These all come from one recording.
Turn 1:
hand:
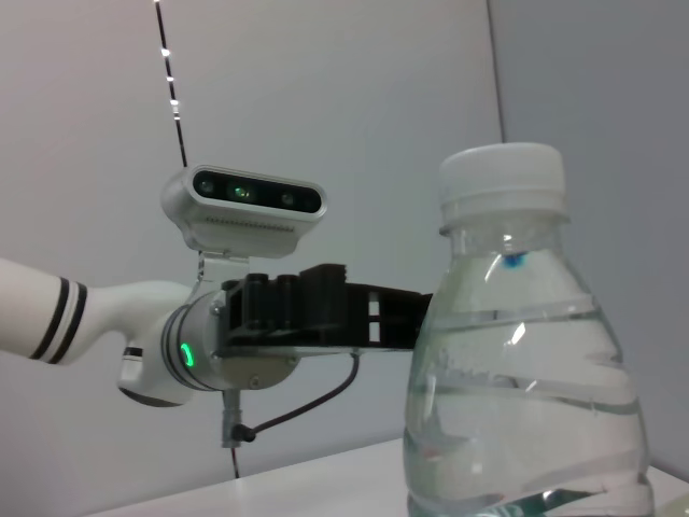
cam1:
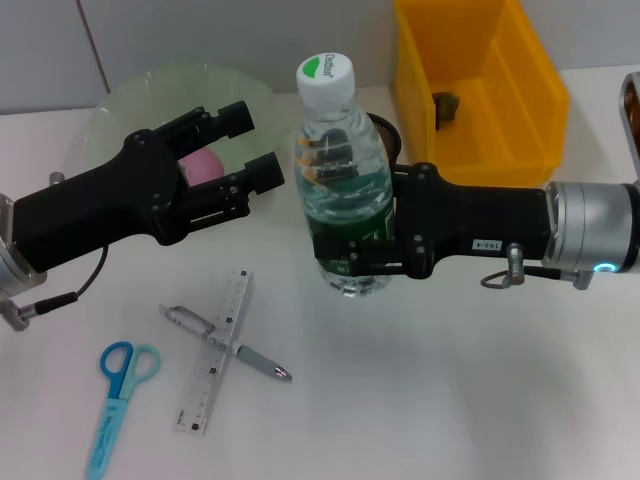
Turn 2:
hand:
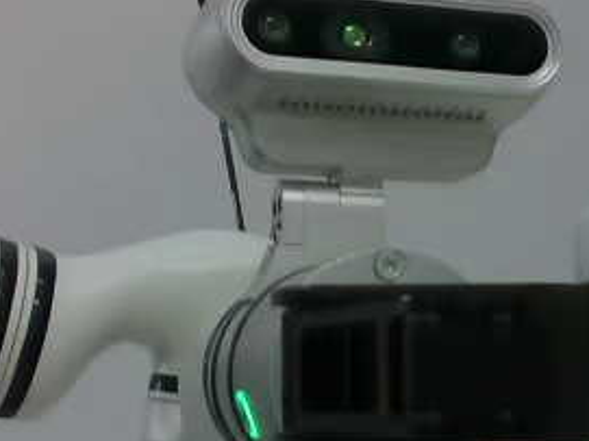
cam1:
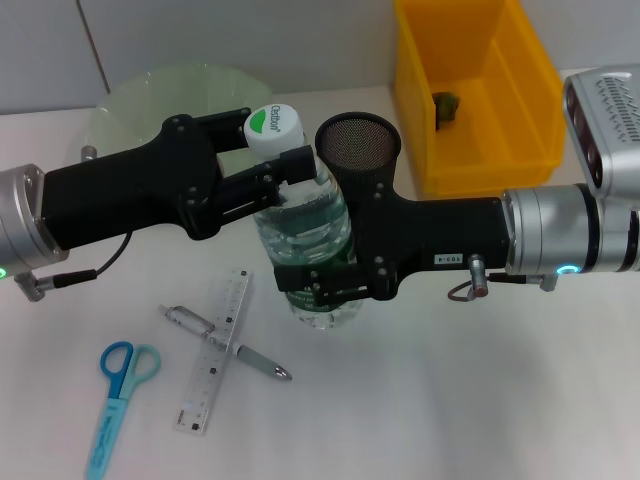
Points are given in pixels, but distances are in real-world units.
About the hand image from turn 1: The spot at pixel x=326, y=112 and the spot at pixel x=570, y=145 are 28.5 cm apart.
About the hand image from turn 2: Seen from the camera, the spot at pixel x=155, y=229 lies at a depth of 74.8 cm.
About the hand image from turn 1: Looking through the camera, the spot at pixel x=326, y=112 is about 79.4 cm away.
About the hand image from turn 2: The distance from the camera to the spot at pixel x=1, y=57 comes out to 73.9 cm.
